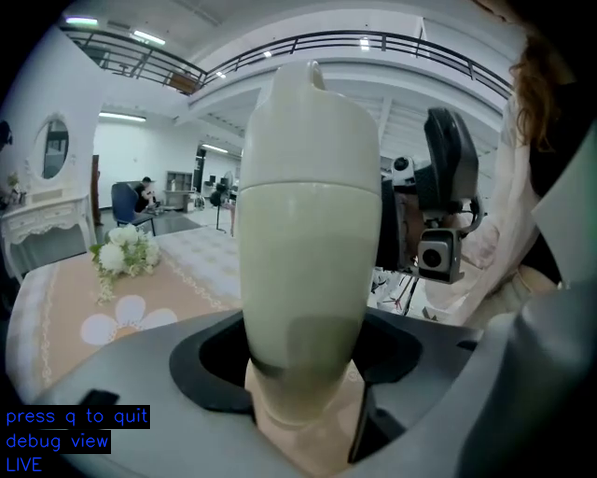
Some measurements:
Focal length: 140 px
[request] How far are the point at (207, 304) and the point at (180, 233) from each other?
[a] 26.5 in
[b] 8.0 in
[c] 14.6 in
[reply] c
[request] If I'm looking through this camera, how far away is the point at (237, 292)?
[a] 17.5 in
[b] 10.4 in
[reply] b
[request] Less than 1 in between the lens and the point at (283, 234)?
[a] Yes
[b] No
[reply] b
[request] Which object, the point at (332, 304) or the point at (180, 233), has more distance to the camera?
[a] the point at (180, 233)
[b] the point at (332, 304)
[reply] a
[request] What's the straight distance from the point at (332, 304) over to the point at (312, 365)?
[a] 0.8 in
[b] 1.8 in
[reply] b
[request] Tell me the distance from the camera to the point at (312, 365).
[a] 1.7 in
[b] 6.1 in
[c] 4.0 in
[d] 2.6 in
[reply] d
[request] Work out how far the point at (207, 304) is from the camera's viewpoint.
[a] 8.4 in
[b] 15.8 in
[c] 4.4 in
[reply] a
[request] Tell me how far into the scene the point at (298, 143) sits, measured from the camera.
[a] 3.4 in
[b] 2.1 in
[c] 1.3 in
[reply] b
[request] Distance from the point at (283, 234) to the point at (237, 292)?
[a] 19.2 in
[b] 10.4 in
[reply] b
